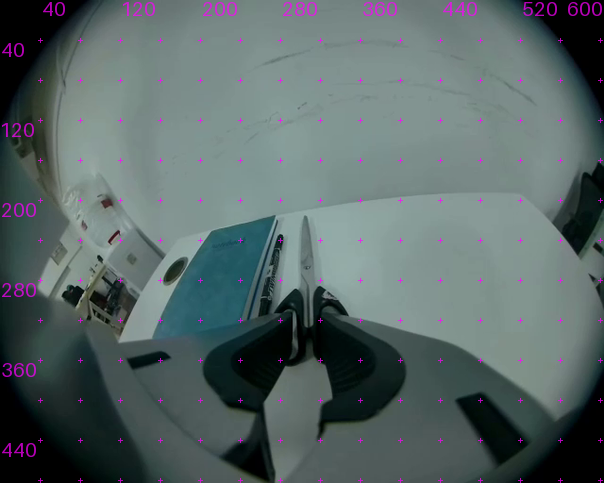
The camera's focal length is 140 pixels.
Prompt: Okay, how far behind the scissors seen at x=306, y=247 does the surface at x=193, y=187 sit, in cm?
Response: Approx. 25.0 centimetres.

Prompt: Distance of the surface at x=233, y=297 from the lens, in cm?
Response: Approx. 13.6 centimetres.

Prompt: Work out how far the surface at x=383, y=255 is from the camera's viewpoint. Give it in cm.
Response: Approx. 14.2 centimetres.

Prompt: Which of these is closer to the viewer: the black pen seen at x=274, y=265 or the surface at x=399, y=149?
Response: The black pen seen at x=274, y=265.

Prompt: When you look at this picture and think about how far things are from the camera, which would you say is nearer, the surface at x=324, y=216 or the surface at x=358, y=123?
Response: The surface at x=324, y=216.

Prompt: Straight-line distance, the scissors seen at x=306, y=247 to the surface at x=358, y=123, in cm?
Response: Approx. 33.4 centimetres.

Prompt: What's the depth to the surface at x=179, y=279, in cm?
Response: Approx. 18.5 centimetres.

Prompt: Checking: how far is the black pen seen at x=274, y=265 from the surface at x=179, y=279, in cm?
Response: Approx. 17.2 centimetres.

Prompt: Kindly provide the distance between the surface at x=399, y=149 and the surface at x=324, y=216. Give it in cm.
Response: Approx. 30.7 centimetres.

